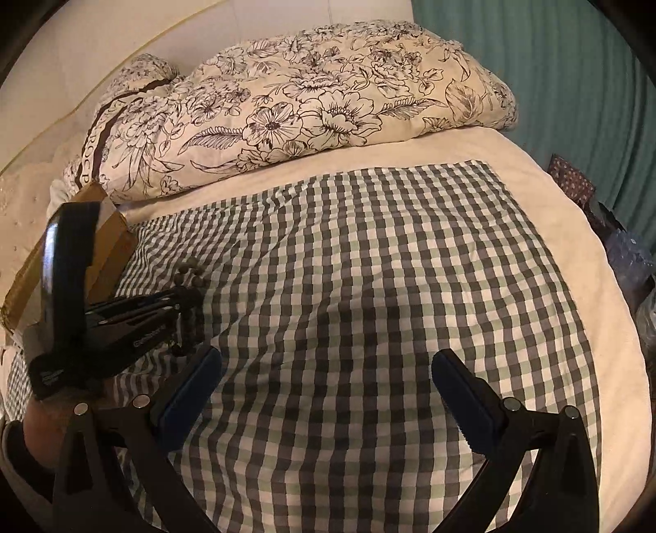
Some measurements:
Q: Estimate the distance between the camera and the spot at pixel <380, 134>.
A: About 383 mm.
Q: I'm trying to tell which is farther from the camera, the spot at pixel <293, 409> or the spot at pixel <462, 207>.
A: The spot at pixel <462, 207>.
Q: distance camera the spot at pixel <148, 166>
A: About 377 mm.
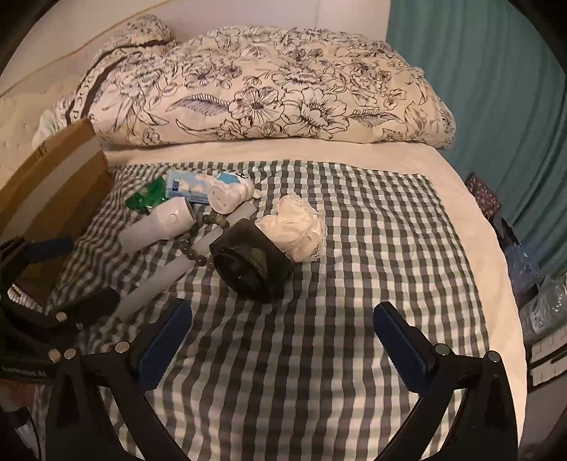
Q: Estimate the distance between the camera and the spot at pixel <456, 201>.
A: About 297 mm.
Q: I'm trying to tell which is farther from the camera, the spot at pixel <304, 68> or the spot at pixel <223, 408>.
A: The spot at pixel <304, 68>.
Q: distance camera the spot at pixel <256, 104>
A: About 355 mm.
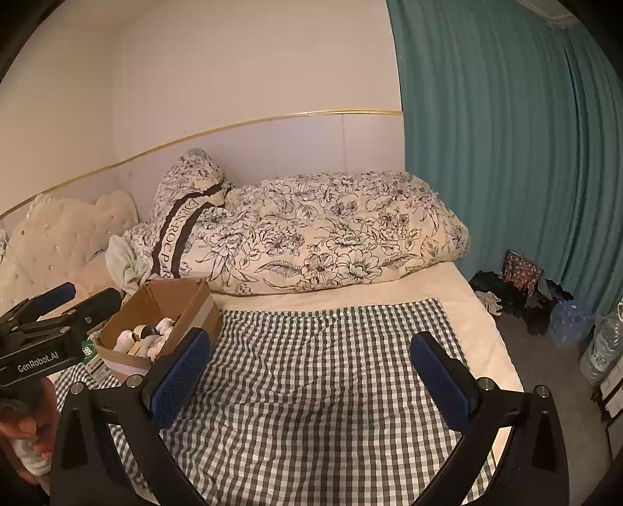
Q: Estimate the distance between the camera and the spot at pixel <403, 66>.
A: About 922 mm.
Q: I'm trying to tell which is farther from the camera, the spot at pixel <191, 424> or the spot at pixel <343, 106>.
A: The spot at pixel <343, 106>.
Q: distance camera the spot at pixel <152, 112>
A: About 1172 mm.
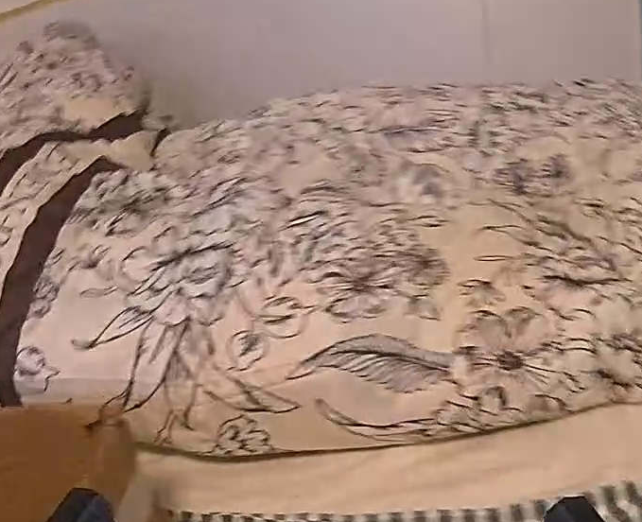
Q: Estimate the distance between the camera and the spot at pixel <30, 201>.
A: About 552 mm.
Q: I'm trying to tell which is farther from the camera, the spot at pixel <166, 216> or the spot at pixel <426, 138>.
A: The spot at pixel <426, 138>.
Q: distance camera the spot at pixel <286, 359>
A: About 477 mm.
